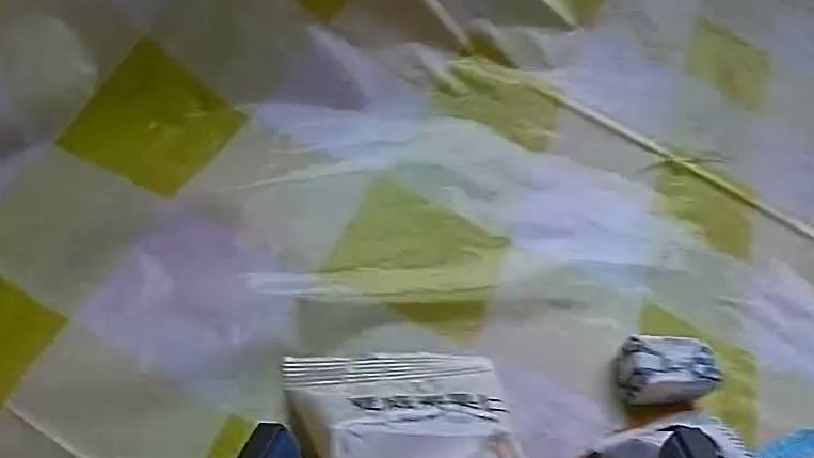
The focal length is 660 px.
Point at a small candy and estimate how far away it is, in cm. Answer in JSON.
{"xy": [656, 366], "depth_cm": 21.3}
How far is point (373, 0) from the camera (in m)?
0.274
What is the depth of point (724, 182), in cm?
32.0
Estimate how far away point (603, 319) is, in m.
0.237
